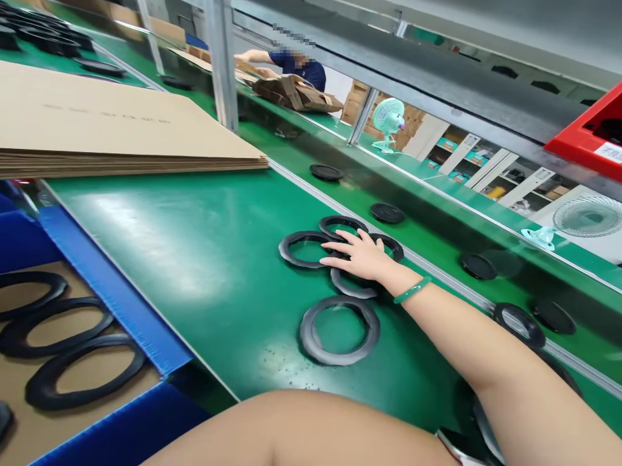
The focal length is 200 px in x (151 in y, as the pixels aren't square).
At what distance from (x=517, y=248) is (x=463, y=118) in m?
0.986

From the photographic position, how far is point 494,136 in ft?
0.811

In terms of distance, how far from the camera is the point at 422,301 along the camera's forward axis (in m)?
0.266

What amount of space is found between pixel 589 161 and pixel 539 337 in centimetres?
46.3

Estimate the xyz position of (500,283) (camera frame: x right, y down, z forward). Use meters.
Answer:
(0.520, 0.193, 0.433)

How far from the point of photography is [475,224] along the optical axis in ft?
2.540

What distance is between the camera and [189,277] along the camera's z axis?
91.8cm

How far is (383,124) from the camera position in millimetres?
1091

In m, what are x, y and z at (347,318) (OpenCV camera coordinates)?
(0.060, 0.187, 0.332)

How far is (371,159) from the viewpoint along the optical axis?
3.269 feet

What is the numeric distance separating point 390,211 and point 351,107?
58.07 inches

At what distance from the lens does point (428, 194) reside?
2.627ft

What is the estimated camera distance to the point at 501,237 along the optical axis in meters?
0.751

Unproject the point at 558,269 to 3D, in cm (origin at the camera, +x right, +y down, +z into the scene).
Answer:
(102.2, 21.3, 57.0)

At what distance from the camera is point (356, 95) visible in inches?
56.56

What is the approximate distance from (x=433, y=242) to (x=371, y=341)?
39.9cm
